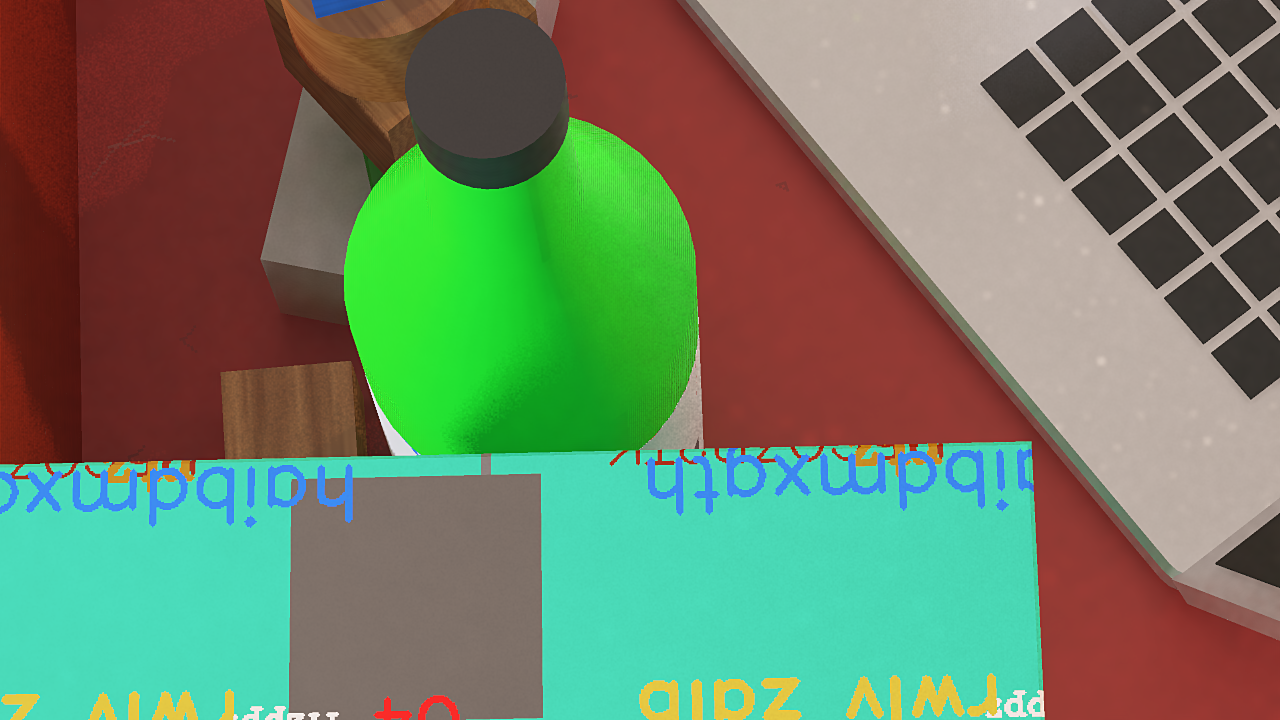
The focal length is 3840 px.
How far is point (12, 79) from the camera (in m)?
0.94
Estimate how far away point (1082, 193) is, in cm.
101.0
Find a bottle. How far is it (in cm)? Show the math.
Position in the image: (520, 266)
Edges: (350, 236), (688, 225)
Size in pixels = sqrt((688 - 350)^2 + (236 - 225)^2) = 338 px
Actual size: about 7.2 cm
Distance from the camera = focal length * actual size / size in pixels = 3840 * 7.2 / 338 = 81.8 cm
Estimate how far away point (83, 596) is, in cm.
68.2
